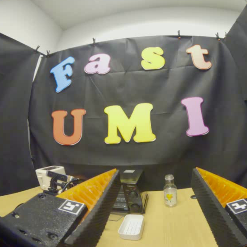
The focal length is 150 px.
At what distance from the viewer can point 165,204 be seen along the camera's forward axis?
573mm

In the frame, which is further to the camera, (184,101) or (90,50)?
(90,50)

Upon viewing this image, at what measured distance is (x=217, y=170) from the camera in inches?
30.78

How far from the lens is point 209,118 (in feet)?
2.804

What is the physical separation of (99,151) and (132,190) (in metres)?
0.533

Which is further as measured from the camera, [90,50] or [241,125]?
[90,50]

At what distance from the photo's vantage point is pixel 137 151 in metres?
0.943

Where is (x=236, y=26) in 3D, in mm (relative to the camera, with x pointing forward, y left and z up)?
(597, -843, 894)

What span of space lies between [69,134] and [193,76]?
1080 millimetres

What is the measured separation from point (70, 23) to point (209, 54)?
216.4 cm

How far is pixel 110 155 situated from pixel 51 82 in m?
0.915

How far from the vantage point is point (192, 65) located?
945 mm

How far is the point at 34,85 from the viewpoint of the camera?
119.2 centimetres

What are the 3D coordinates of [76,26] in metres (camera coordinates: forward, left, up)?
(1.694, 0.869, 1.704)

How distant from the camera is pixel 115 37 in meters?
1.307

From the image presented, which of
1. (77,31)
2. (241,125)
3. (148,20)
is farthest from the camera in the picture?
(77,31)

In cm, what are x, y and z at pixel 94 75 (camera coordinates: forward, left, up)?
(112.3, 25.9, 44.3)

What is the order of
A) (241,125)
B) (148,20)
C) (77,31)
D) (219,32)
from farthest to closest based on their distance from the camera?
(77,31)
(148,20)
(219,32)
(241,125)

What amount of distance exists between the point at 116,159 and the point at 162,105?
1.741 ft

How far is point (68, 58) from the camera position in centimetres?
116.6

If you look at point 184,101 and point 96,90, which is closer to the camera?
point 184,101

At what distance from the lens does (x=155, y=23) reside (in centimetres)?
132.7

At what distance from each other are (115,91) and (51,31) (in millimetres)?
1765
